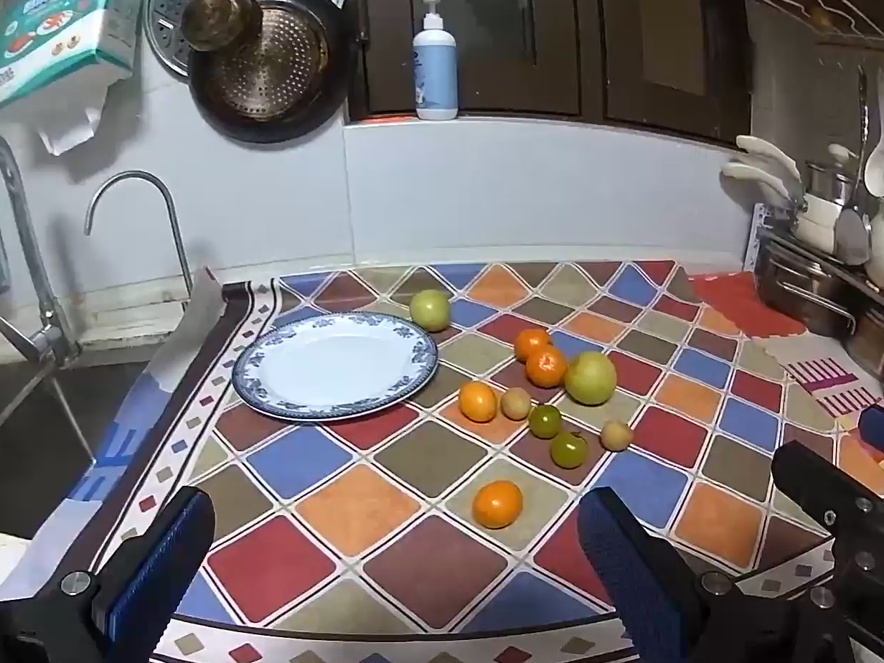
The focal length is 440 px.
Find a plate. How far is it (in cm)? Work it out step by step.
Position in the image: (322, 367)
Opposite edges: (232, 381), (436, 352)
Size in the image = √((436 − 232)² + (381 − 352)²) = 206 px
Actual size ≈ 21.6 cm
Depth = focal length × actual size ÷ size in the image = 440 × 21.6 ÷ 206 = 46.1 cm
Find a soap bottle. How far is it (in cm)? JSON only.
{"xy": [434, 46], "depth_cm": 47.3}
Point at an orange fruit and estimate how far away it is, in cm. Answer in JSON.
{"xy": [498, 504], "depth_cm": 27.3}
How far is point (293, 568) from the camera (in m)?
0.26
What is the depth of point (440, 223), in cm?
60.6
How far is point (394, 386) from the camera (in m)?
0.42
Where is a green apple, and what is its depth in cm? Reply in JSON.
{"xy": [589, 380], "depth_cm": 36.8}
